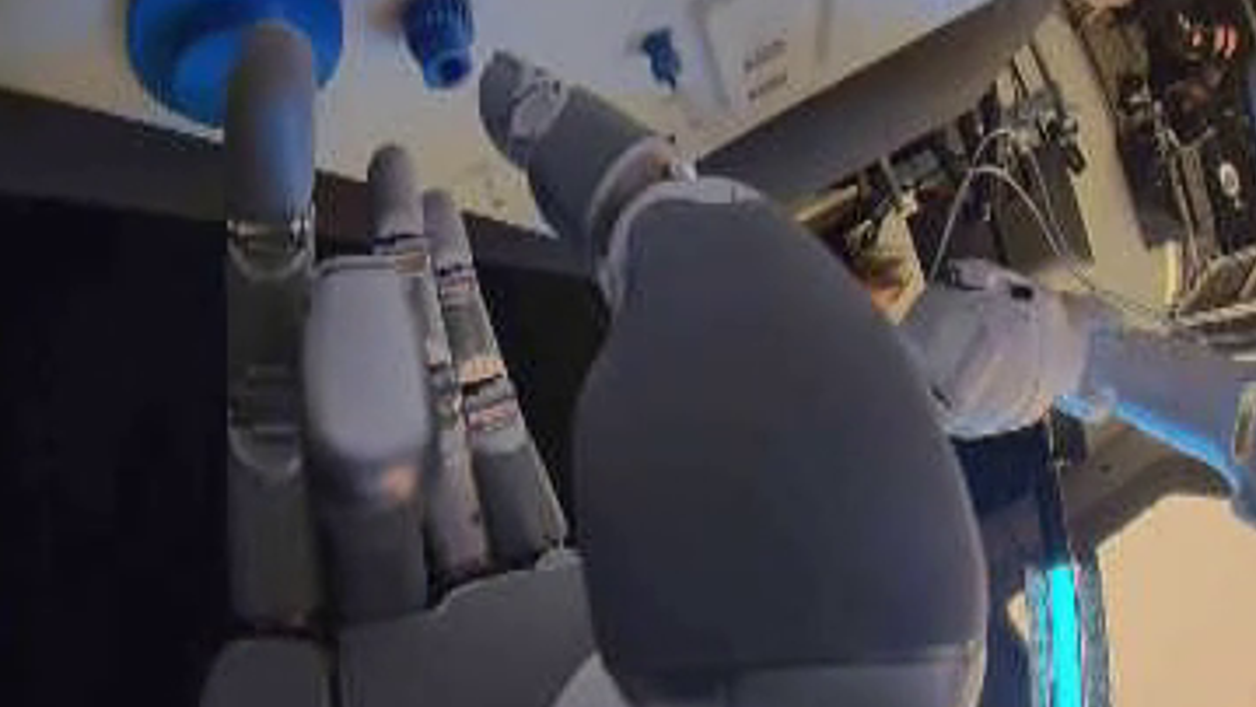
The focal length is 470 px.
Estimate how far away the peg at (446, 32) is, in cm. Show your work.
Physical size ≈ 2.1 cm
Edges: (409, 51), (472, 20)
Size in pixels = √((472 - 409)² + (51 - 20)²) = 70 px
Depth = focal length × physical size / size in pixels = 470 × 2.1 / 70 = 14.1 cm
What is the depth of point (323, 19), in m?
0.113
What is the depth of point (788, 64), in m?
0.248
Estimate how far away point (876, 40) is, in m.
0.249
